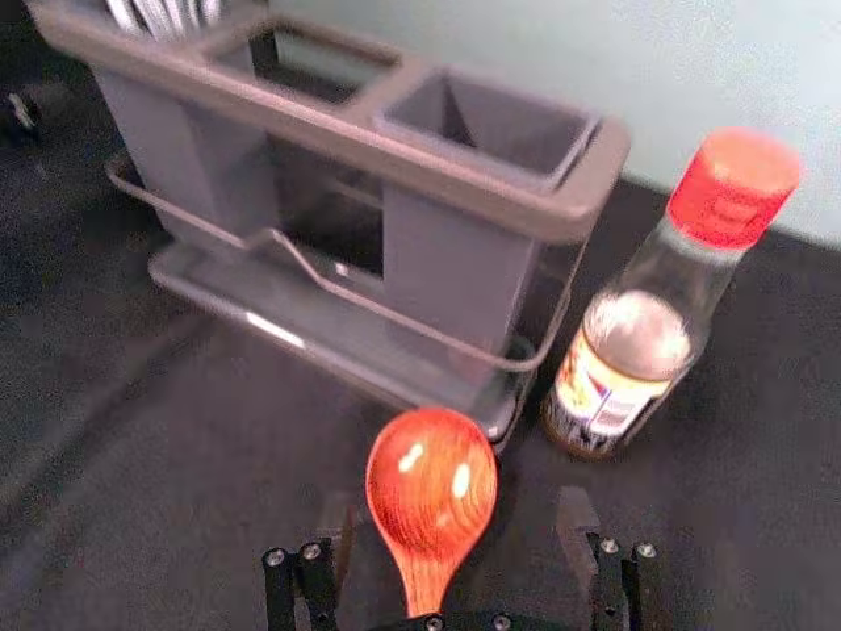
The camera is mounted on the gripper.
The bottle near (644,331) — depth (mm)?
about 194 mm

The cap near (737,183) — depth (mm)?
about 146 mm

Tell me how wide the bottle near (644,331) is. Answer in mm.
about 37 mm

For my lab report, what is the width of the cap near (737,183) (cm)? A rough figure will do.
about 3 cm

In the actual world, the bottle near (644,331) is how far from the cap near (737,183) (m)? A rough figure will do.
about 0.07 m

